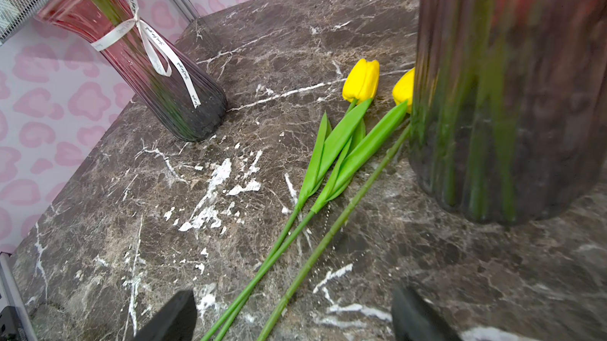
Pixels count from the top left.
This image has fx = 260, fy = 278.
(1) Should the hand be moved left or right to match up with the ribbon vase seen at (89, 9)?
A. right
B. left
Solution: B
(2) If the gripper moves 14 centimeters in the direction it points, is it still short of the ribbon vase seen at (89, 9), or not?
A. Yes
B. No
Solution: A
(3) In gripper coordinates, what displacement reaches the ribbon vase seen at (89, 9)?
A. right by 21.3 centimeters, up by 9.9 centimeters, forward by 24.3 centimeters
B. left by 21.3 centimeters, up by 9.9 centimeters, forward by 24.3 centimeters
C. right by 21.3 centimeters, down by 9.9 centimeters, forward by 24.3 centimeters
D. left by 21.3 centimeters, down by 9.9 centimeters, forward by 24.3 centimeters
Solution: B
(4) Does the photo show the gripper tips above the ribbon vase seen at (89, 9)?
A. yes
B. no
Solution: B
